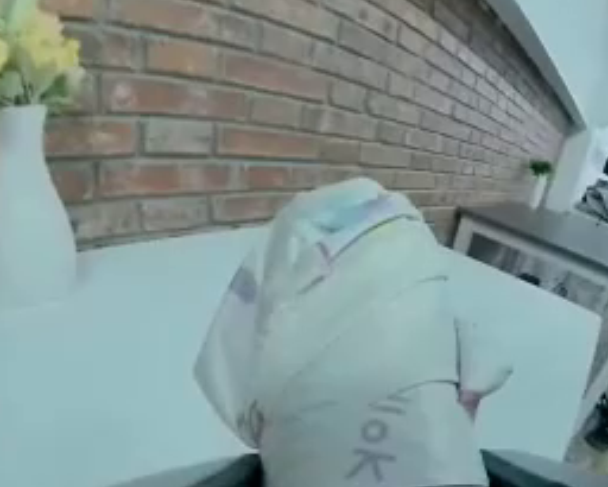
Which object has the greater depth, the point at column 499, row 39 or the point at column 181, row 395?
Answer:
point at column 499, row 39
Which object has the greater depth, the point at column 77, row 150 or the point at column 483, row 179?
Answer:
point at column 483, row 179
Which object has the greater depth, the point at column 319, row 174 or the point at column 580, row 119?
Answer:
point at column 580, row 119
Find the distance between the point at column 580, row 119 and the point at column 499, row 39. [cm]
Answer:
151.3
